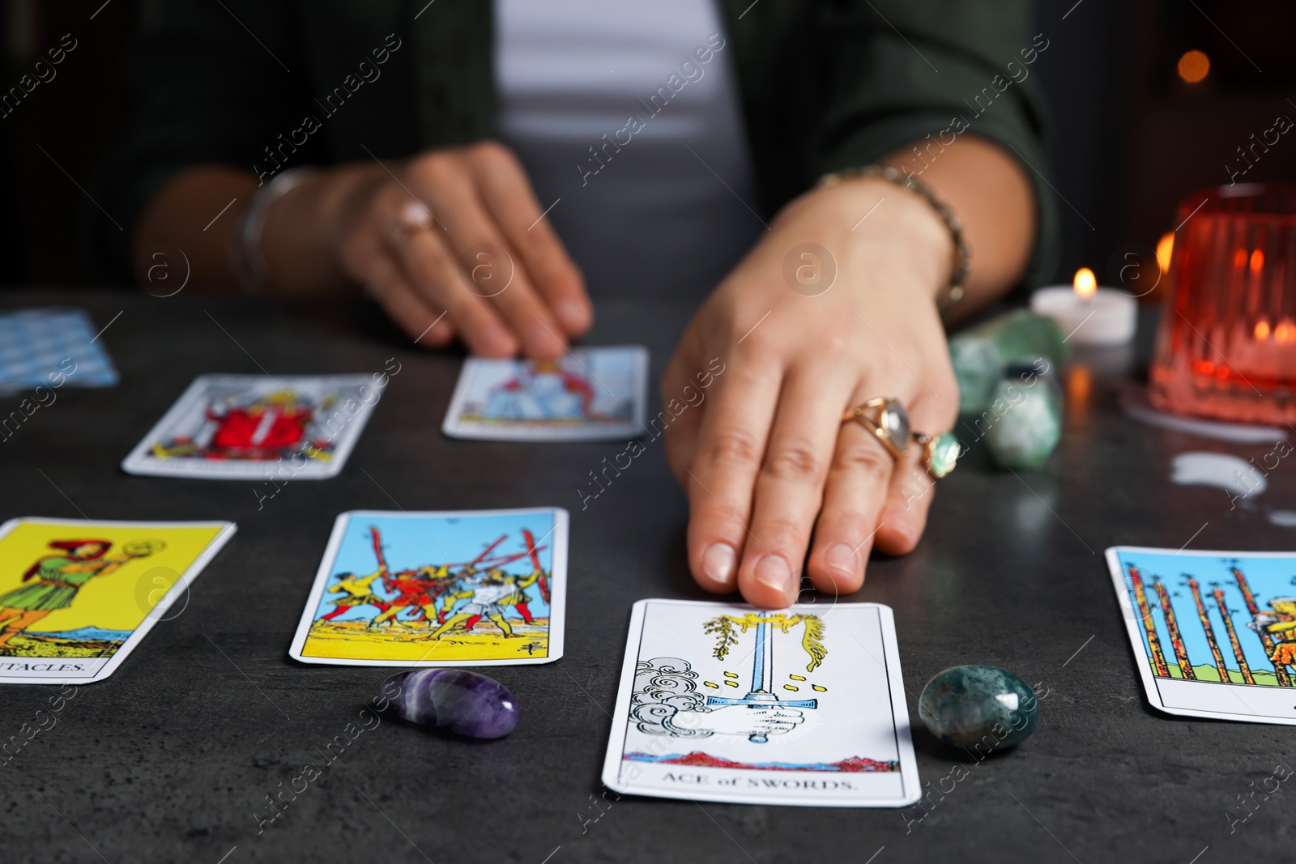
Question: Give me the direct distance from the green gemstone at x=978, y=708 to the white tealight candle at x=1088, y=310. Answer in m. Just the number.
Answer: 0.278

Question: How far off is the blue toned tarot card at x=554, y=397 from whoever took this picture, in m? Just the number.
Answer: 0.541

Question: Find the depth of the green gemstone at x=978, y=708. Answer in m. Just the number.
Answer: 0.338

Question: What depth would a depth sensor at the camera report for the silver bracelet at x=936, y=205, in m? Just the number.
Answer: 0.554

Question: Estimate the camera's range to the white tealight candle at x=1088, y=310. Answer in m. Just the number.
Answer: 0.579

